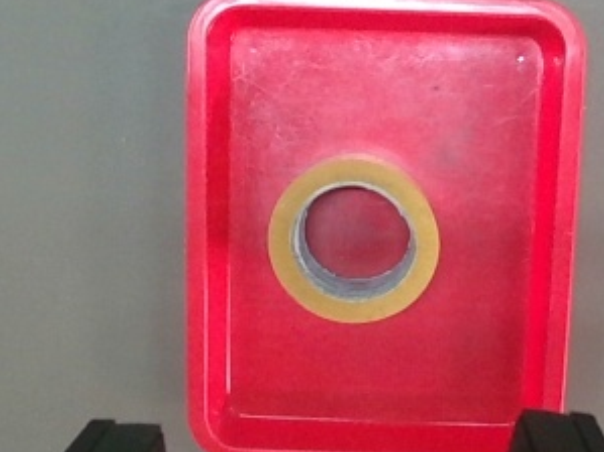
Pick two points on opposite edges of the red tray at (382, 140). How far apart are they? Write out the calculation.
True size ~ 26.4 cm
Edge pixels: (189, 226), (573, 236)
Size in the image = sqrt((573 - 189)**2 + (236 - 226)**2) = 384 px
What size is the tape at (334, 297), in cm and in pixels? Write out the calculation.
True size ~ 11.3 cm
Edge pixels: (269, 239), (439, 239)
Size in the image = 439 - 269 = 170 px
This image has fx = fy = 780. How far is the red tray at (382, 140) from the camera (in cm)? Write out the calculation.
Depth = focal length * true size / size in the image = 780 * 26.4 / 384 = 53.6 cm
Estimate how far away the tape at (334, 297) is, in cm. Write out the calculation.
Depth = focal length * true size / size in the image = 780 * 11.3 / 170 = 51.8 cm
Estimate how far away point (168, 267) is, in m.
0.57
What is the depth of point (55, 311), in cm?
57.5
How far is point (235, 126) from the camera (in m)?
0.56
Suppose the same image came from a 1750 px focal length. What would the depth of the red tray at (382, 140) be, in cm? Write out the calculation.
Depth = focal length * true size / size in the image = 1750 * 26.4 / 384 = 120.3 cm
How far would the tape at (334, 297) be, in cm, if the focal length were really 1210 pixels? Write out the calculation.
Depth = focal length * true size / size in the image = 1210 * 11.3 / 170 = 80.4 cm
